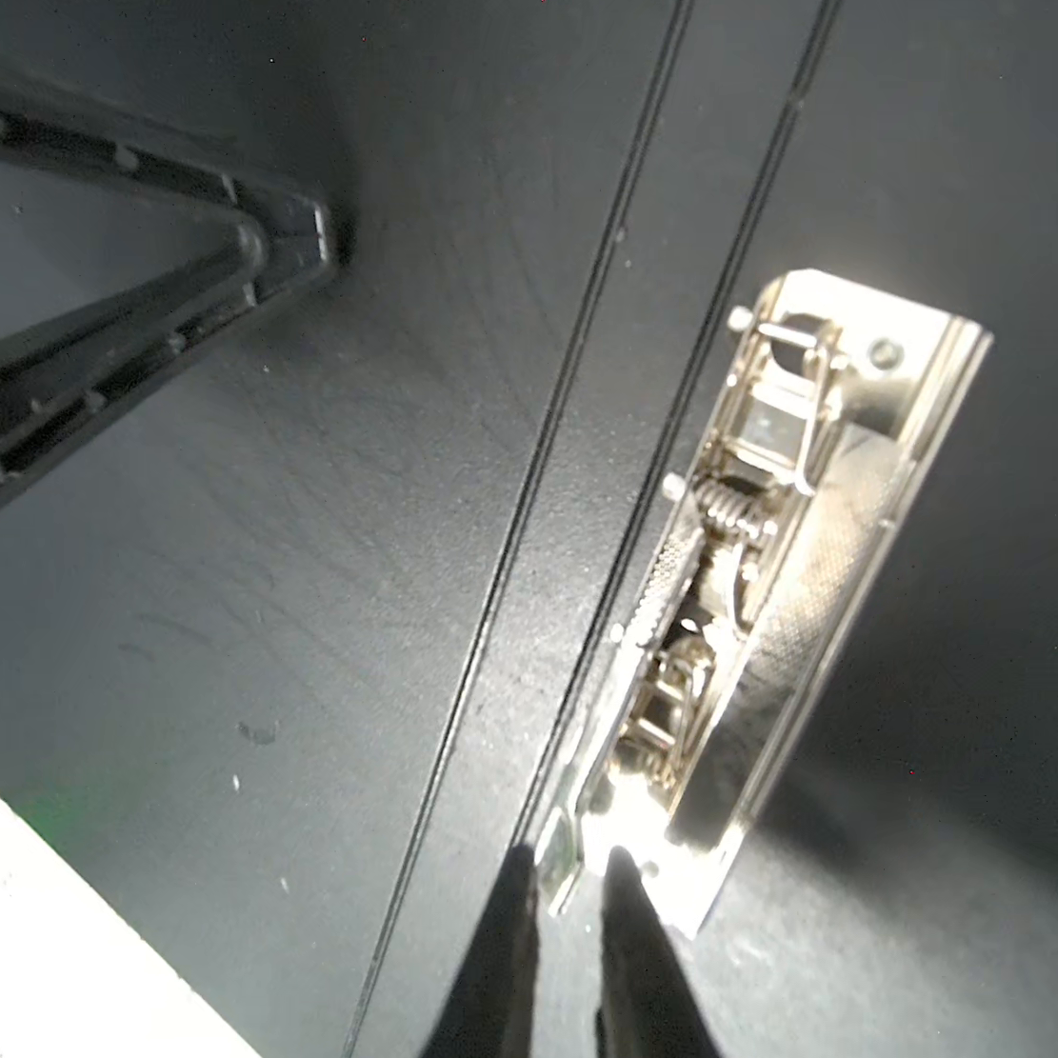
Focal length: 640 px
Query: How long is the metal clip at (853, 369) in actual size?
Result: 0.098 m
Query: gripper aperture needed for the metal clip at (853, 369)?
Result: 0.030 m
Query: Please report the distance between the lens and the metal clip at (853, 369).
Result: 0.089 m
